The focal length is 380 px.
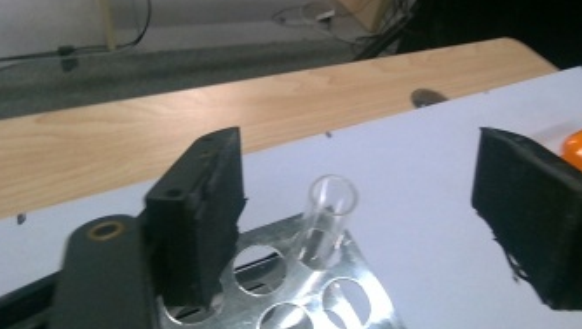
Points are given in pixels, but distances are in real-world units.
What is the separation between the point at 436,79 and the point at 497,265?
0.789 ft

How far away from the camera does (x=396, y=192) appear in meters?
0.269

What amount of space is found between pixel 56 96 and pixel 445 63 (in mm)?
1190

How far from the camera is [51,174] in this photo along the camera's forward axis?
0.851 ft

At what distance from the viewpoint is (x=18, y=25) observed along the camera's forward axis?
141.9 centimetres

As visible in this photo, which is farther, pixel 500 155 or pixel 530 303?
pixel 530 303

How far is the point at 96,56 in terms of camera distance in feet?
4.448

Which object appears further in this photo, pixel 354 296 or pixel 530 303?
pixel 530 303

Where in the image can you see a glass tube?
[326,220]

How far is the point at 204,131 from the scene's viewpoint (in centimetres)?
30.7

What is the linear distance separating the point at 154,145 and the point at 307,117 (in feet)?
0.422

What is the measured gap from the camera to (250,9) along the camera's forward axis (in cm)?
174.7

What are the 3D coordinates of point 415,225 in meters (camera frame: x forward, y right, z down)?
(0.252, 0.085, 0.041)

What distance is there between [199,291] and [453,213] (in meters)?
0.232

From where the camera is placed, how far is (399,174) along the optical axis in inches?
11.05

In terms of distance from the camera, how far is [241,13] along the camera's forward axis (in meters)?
1.720

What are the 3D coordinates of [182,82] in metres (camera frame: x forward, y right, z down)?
(1.335, -0.376, -0.286)

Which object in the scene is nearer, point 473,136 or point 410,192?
point 410,192
